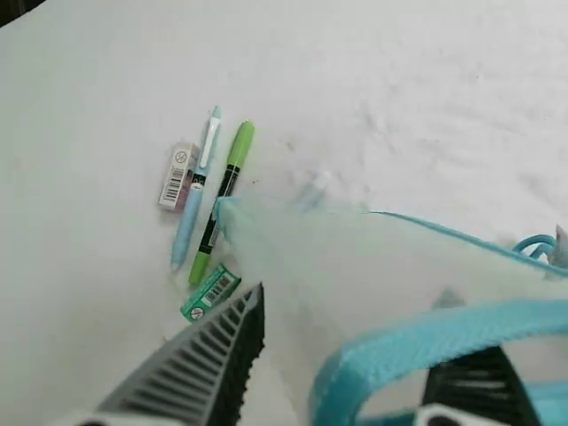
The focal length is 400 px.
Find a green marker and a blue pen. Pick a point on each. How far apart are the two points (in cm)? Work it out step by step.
Green marker: at (241, 144), depth ≈ 33.0 cm
Blue pen: at (180, 246), depth ≈ 32.4 cm
Difference in the image plane ≈ 9.7 cm
Depth difference = 33.0 - 32.4 = 0.6 cm
Straight-line distance = sqrt(difference in the image plane^2 + depth difference^2) = sqrt(9.7^2 + 0.6^2) = 9.7 cm
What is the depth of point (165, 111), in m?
0.36
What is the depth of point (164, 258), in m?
0.33
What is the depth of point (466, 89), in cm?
31.3
